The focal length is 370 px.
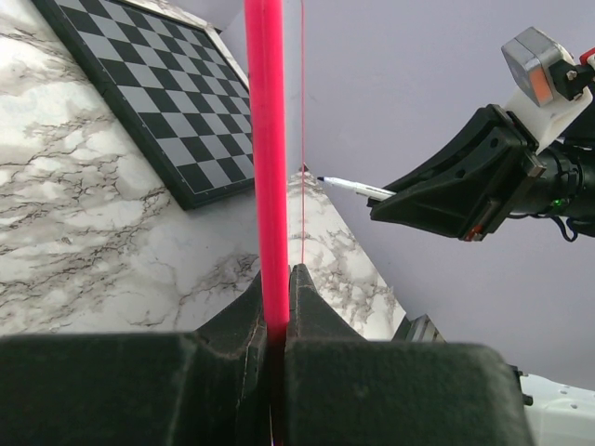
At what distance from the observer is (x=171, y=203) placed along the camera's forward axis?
37.2 centimetres

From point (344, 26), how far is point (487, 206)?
538mm

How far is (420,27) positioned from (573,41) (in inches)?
9.00

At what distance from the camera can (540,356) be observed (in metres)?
0.63

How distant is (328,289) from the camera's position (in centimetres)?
51.1

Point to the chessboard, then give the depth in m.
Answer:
[159, 93], 0.428 m

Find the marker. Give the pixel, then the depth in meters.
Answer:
(353, 189), 0.308 meters

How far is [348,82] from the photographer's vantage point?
0.70 m

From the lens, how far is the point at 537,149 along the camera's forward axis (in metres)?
0.26

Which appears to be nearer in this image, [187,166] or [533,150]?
[533,150]

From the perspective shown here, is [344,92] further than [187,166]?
Yes

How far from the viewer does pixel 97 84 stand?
1.238 ft

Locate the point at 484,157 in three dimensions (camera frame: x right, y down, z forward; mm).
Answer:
(139, -52, 271)

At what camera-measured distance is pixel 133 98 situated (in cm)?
38.7

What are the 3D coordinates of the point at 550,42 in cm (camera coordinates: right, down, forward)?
(16.2, -12.0, 23.3)

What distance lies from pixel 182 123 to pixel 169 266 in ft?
0.62

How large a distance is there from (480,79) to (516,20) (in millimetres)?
95

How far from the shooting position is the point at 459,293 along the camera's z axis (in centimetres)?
67.6
